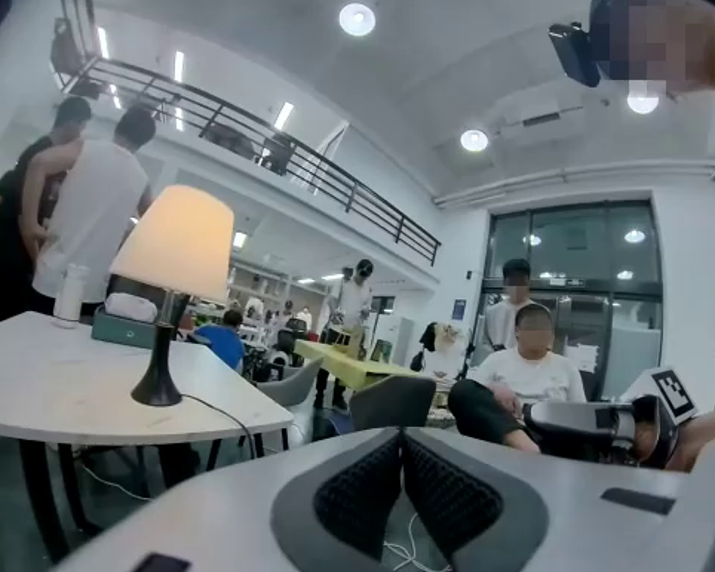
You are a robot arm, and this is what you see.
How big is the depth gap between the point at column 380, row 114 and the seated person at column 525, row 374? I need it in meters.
Around 3.09 m deeper.
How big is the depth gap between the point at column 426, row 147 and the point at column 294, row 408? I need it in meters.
Around 2.43 m deeper.
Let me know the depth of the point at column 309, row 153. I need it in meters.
Somewhere near 3.52 m.
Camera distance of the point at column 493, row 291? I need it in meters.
4.03 m or so.
